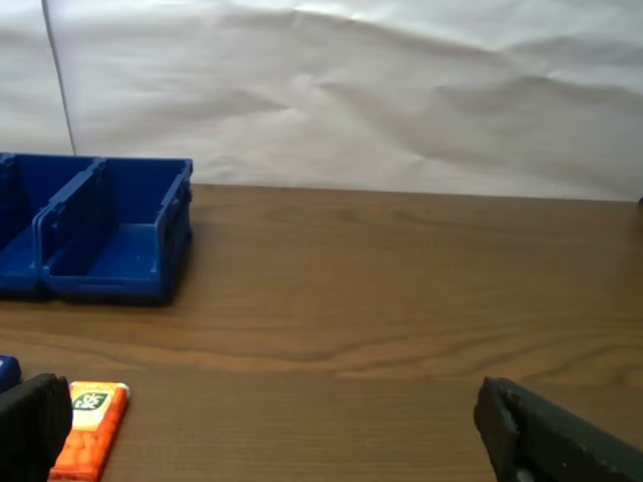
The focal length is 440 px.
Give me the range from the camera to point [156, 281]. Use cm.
34.5 cm
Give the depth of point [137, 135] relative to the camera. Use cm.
54.5 cm
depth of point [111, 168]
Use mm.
449 mm
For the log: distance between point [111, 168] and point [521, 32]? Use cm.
48.7 cm
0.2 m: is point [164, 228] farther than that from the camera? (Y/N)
Y
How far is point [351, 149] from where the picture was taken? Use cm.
57.7 cm
